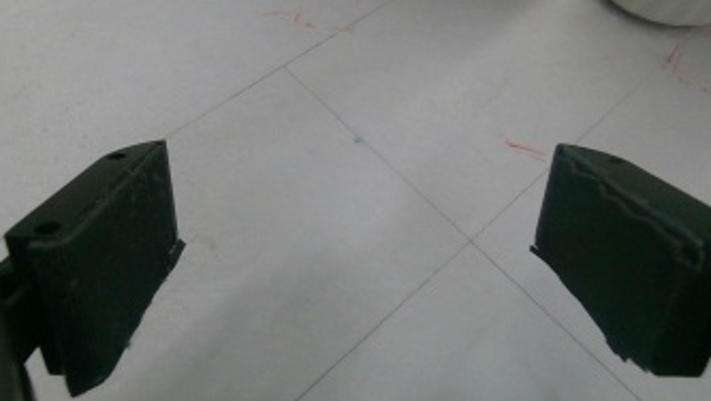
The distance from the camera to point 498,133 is 17 centimetres.
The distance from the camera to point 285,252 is 14 centimetres.
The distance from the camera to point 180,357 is 12 centimetres.
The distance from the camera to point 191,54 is 17 centimetres.
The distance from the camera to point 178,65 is 17 centimetres.
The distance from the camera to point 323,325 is 13 centimetres.
